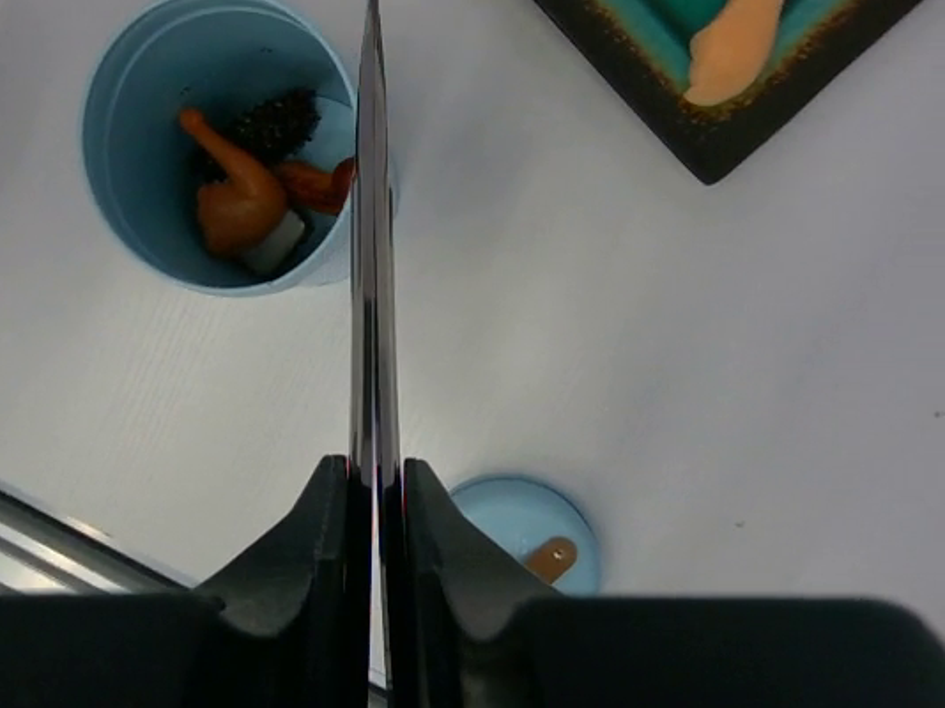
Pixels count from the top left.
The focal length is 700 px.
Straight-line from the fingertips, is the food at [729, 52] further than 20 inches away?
No
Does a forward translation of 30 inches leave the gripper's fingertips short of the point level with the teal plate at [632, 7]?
No
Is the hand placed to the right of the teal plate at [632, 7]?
No
